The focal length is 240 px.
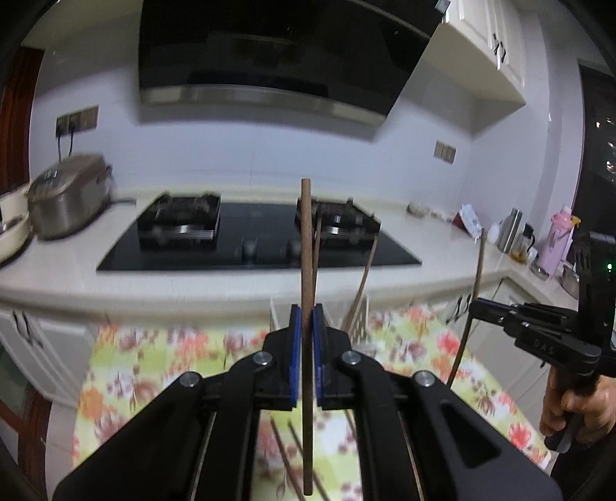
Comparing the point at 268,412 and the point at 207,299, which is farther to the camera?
the point at 207,299

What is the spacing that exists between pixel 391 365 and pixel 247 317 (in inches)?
11.72

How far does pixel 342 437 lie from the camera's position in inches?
10.65

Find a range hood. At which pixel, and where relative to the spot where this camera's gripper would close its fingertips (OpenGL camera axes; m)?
(269,58), offset (-0.114, 0.630, -0.401)

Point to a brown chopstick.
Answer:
(307, 246)

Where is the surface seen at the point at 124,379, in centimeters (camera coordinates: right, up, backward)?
(-30.8, -21.2, -26.8)

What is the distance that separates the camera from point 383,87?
0.662m

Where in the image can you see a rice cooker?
[67,200]

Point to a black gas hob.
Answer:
(250,242)

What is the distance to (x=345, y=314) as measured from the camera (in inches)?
14.16

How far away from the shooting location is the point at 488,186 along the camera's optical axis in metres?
1.015

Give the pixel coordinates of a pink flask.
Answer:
(554, 242)

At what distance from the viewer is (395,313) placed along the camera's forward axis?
21.91 inches

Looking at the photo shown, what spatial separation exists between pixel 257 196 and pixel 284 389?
0.878 m

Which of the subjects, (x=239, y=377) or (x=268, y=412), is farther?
(x=268, y=412)

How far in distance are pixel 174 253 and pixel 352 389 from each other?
19.45 inches

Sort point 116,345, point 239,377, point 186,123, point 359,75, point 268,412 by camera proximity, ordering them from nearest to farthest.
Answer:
1. point 239,377
2. point 268,412
3. point 116,345
4. point 359,75
5. point 186,123

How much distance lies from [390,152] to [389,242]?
1.795 ft

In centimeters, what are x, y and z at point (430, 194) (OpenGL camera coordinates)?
(68.7, 33.2, -116.5)

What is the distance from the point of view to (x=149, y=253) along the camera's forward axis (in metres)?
0.437

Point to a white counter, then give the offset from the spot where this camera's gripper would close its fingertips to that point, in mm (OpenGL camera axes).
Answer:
[192,285], offset (-204, -21, -256)

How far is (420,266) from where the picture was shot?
23.40 inches

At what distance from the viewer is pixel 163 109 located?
2.071 feet
